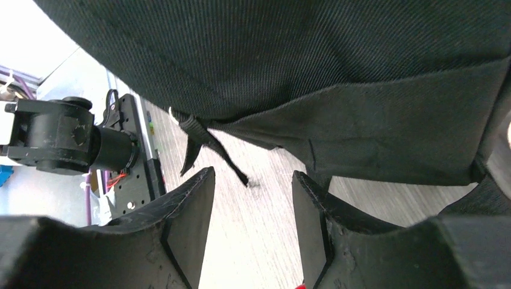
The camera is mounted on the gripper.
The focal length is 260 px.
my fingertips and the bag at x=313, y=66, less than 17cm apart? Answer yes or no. Yes.
